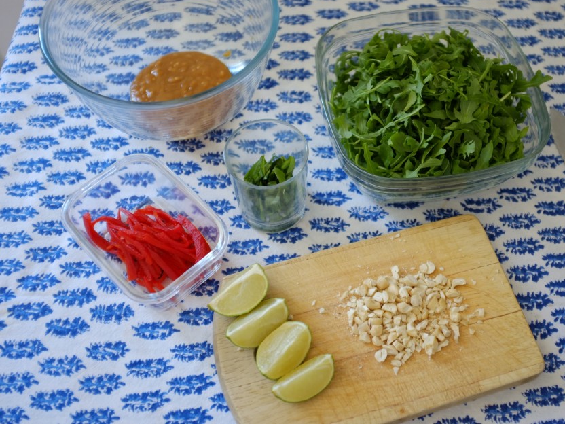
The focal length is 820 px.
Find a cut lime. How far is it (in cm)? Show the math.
Pixel: (257, 323)
Endpoints: (231, 340), (286, 304)
Size in the image = sqrt((286 - 231)^2 + (340 - 304)^2) = 66 px
True size: about 5.1 cm
Distance from the camera = focal length * true size / size in the image = 820 * 5.1 / 66 = 63.4 cm
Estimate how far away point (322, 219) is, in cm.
71.5
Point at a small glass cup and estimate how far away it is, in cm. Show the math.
Pixel: (272, 196)
Endpoints: (260, 120), (277, 231)
Size in the image = sqrt((277 - 260)^2 + (231 - 120)^2) = 112 px
True size: about 9.6 cm
Distance from the camera = focal length * true size / size in the image = 820 * 9.6 / 112 = 70.3 cm
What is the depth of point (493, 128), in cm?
68.4
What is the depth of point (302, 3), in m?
0.839
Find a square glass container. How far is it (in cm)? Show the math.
Pixel: (430, 24)
Endpoints: (330, 28), (528, 166)
Size in the image = sqrt((528 - 330)^2 + (166 - 28)^2) = 241 px
True size: about 22.2 cm
Distance from the camera = focal length * true size / size in the image = 820 * 22.2 / 241 = 75.5 cm
